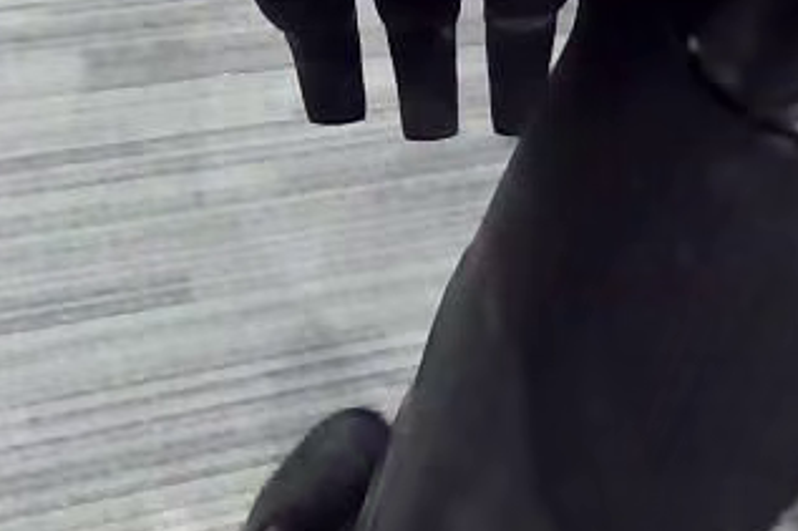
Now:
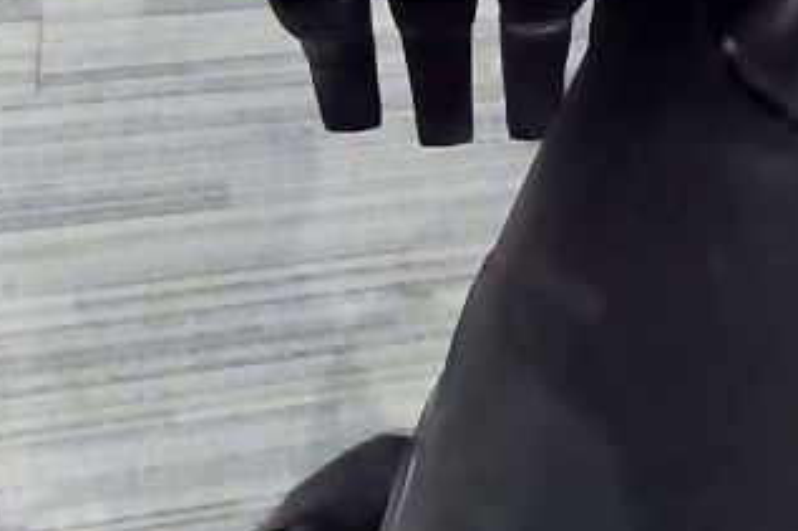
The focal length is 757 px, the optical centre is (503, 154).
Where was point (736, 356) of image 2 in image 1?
on the gripper
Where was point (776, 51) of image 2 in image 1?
on the gripper
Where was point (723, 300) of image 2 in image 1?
on the gripper
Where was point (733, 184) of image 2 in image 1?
on the gripper
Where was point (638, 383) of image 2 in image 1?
on the gripper
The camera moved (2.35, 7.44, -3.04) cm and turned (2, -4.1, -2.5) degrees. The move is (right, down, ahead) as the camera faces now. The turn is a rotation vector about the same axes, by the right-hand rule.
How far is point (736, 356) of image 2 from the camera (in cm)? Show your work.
Same point in image 1: it moves with the camera, so can't triangulate
Depth by eye ≈ 6.8 cm
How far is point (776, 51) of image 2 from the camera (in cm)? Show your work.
Same point in image 1: it moves with the camera, so can't triangulate
Depth by eye ≈ 5.5 cm
